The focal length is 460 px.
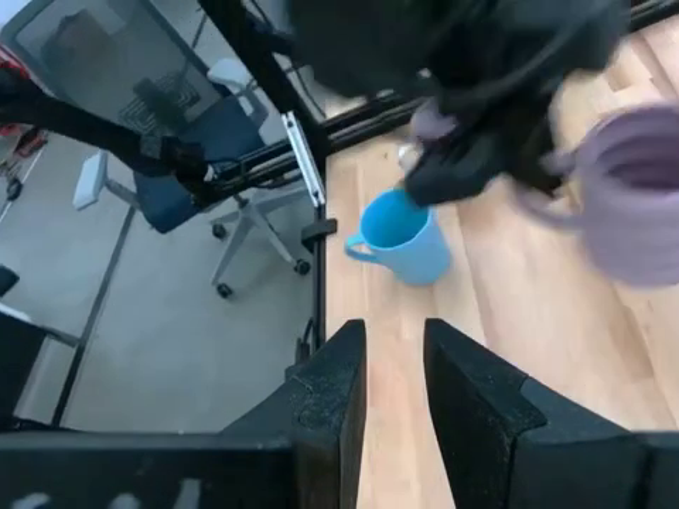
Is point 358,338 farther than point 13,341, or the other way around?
point 13,341

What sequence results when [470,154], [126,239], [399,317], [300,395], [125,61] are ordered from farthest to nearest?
[126,239]
[125,61]
[399,317]
[470,154]
[300,395]

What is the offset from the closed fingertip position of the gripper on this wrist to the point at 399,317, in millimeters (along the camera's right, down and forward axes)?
(59, 57, 447)

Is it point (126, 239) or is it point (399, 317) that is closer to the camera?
point (399, 317)

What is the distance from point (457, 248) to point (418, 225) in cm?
6.3

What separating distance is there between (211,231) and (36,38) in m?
1.04

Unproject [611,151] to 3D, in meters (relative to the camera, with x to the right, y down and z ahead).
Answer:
(0.176, -0.066, 0.288)

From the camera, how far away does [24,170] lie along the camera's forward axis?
416.4cm

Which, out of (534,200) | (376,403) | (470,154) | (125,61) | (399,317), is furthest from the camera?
(125,61)

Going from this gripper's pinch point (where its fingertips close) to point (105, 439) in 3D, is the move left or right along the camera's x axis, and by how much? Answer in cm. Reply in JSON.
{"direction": "left", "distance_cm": 3.3}

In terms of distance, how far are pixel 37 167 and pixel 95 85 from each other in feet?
9.87

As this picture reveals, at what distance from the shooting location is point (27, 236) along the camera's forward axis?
131.95 inches

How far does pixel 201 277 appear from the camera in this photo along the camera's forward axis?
214.1cm

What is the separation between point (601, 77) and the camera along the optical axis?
610 millimetres

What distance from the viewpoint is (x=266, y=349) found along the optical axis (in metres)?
1.72

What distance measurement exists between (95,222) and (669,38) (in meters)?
3.10

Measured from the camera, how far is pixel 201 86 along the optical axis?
1.83 meters

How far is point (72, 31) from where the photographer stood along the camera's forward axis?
1573mm

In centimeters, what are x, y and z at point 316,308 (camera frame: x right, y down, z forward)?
(-3.1, 7.4, 62.6)

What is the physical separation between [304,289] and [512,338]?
136.1 centimetres

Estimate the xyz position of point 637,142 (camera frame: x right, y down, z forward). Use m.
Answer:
(0.185, -0.070, 0.277)

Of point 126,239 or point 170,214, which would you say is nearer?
point 170,214

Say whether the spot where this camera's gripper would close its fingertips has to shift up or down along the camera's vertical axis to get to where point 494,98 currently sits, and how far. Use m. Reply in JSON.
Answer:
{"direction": "up", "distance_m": 0.106}

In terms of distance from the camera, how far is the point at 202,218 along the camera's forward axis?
7.879 feet

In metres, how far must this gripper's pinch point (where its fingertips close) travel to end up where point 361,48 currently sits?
0.14

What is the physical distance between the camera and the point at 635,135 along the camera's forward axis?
273 mm

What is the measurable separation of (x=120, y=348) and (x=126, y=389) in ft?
0.81
